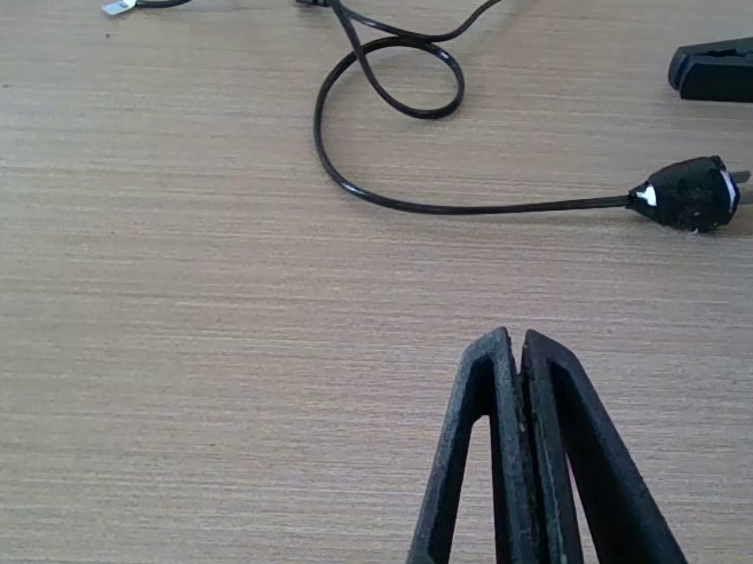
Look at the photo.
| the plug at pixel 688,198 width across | 0.042m |
